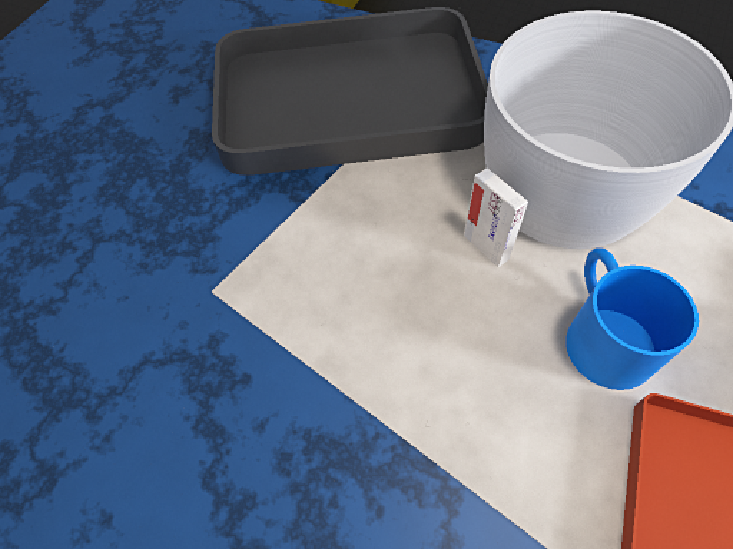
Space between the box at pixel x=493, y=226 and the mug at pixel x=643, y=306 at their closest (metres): 0.064 metres
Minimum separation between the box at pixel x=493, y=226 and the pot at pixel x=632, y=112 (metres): 0.015 metres
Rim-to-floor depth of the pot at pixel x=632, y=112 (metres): 0.136 metres
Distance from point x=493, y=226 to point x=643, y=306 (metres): 0.148 metres
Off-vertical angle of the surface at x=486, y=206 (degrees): 0°
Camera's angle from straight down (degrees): 31°
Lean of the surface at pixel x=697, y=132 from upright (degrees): 5°
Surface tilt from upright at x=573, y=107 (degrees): 14°
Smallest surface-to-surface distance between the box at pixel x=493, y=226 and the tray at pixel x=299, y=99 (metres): 0.110 metres
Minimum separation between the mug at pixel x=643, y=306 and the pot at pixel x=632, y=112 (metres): 0.021 metres
